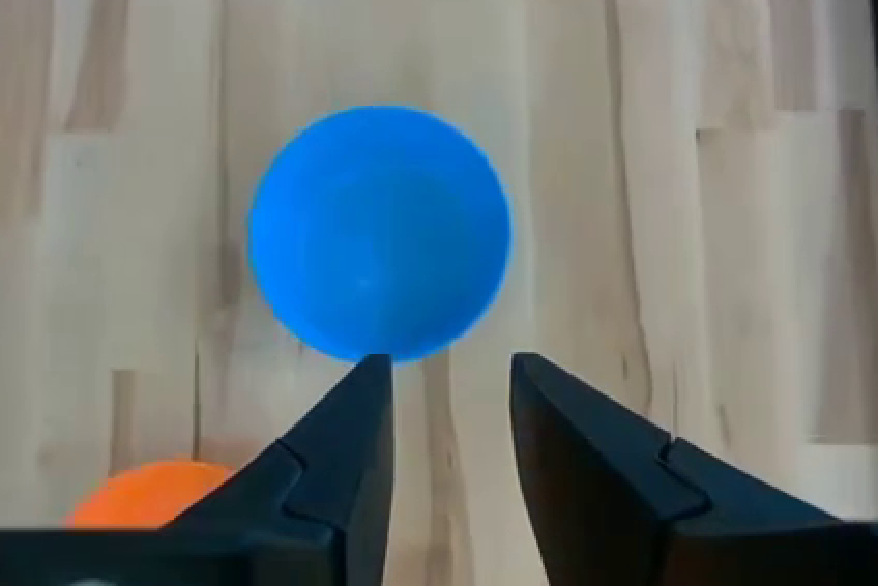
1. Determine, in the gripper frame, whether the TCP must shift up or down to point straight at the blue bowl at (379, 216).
down
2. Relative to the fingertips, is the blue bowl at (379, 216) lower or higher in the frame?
higher
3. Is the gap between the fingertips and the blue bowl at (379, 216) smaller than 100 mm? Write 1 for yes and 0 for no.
0
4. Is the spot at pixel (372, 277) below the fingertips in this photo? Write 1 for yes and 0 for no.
0
